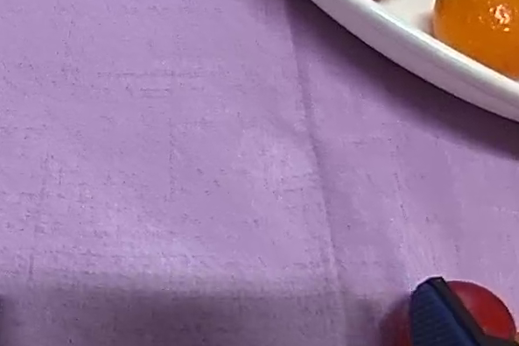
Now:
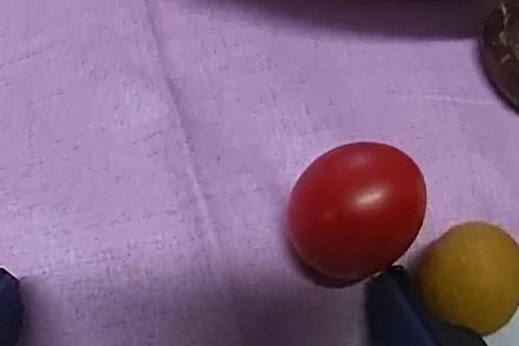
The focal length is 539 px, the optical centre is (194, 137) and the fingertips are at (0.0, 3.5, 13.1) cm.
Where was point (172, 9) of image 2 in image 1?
[319, 73]
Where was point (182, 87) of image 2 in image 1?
[324, 152]
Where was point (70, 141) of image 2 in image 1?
[212, 176]
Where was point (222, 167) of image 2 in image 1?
[351, 237]
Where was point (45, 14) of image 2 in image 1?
[196, 39]
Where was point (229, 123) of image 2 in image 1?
[359, 197]
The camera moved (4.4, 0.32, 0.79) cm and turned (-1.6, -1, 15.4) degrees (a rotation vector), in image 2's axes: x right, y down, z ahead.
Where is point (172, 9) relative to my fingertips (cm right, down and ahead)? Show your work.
Same point in image 1: (319, 73)
Lens distortion: small
Corrected for the turn = (319, 73) rotated by (1.6, 1, -15.4) degrees = (306, 25)
Disparity in x = 306 - 172 = 134 px
Pixels from centre = 306 - 194 = 112 px
Depth = (focal length * move right - pixels from centre * move ahead) / disparity = (539 * 4.4 - 112 * 0.79) / 134 = (2371.6 - 88.48) / 134 = 2283.12 / 134 = 17.0 cm
Right of the camera = (x - centre x) * depth / focal length = (172 - 194) * 17.0 / 539 = -0.7 cm
Down from the camera = (y - centre y) * depth / focal length = (9 - 137) * 17.0 / 539 = -4.0 cm
Offset = (right, down, depth) - fingertips = (-0.7, -4.0, 17.0) - (0.0, 3.5, 13.1) = (-0.7, -7.5, 3.9) cm
If I closed now, would that point be between the fingertips? no
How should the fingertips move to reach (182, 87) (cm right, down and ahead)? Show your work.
Same point in image 1: (324, 152)
Lens distortion: small
Corrected for the turn = (324, 152) rotated by (1.6, 1, -15.4) degrees = (331, 101)
Disparity in x = 331 - 182 = 149 px
Pixels from centre = 331 - 194 = 137 px
Depth = (focal length * move right - pixels from centre * move ahead) / disparity = (539 * 4.4 - 137 * 0.79) / 149 = (2371.6 - 108.23) / 149 = 2263.37 / 149 = 15.2 cm
Right of the camera = (x - centre x) * depth / focal length = (182 - 194) * 15.2 / 539 = -0.3 cm
Down from the camera = (y - centre y) * depth / focal length = (87 - 137) * 15.2 / 539 = -1.4 cm
Offset = (right, down, depth) - fingertips = (-0.3, -1.4, 15.2) - (0.0, 3.5, 13.1) = (-0.3, -4.9, 2.1) cm
If I closed now, would that point be between the fingertips? no
